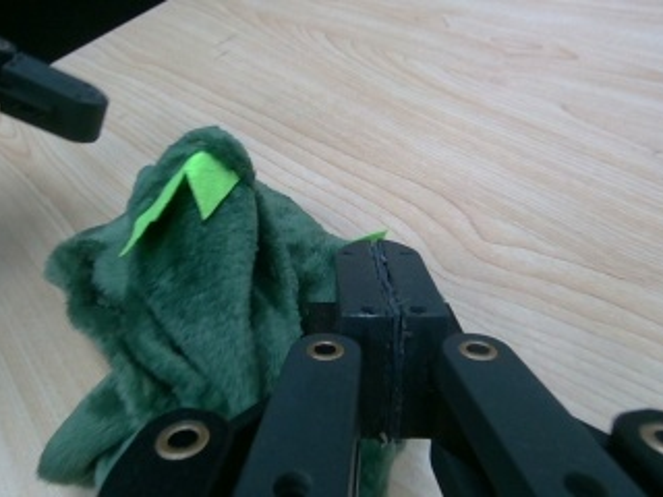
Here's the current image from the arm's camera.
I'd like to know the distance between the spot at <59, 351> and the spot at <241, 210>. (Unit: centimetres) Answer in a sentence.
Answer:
A straight line from the spot at <59, 351> to the spot at <241, 210> would be 13.4cm long.
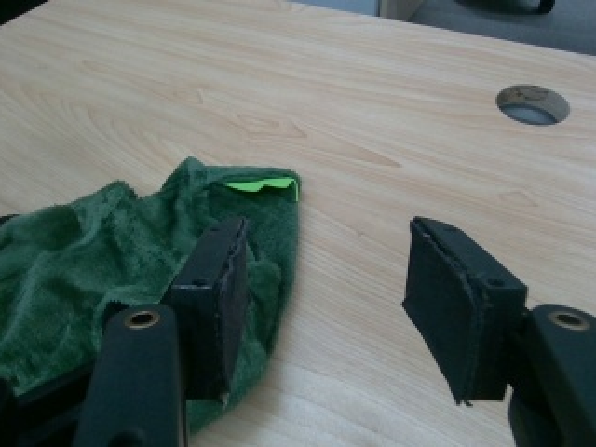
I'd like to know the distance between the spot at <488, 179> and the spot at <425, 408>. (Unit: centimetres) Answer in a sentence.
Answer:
A straight line from the spot at <488, 179> to the spot at <425, 408> would be 14.9cm long.
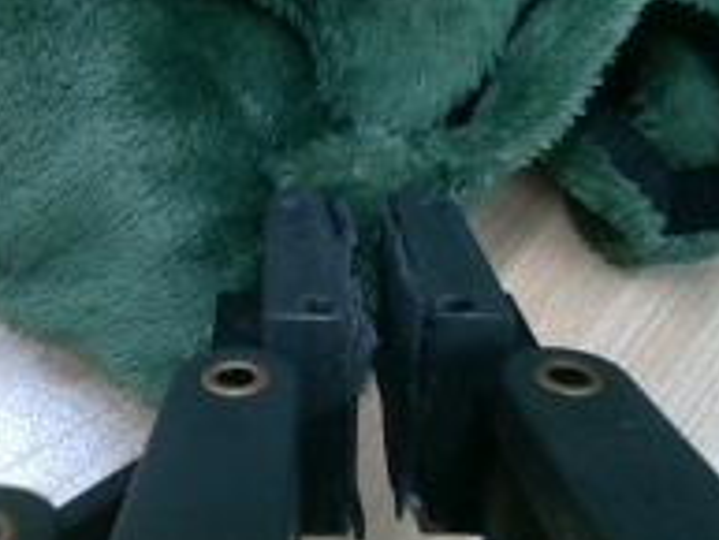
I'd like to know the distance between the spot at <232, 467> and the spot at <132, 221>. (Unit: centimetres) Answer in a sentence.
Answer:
A straight line from the spot at <232, 467> to the spot at <132, 221> would be 6.2cm long.
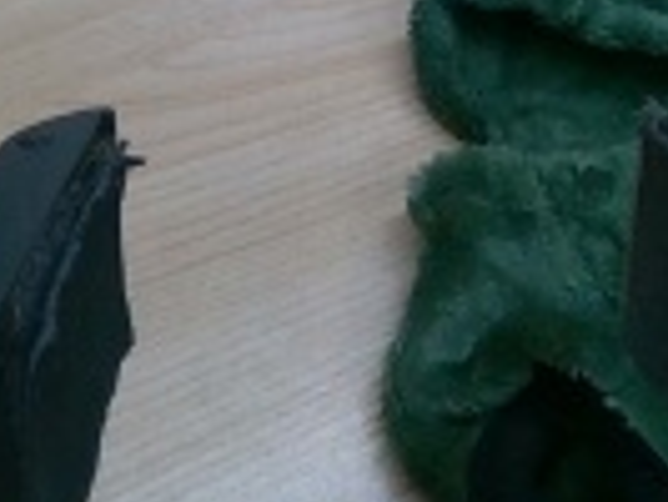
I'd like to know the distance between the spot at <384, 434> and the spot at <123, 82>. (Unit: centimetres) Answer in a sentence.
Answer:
A straight line from the spot at <384, 434> to the spot at <123, 82> would be 9.1cm long.
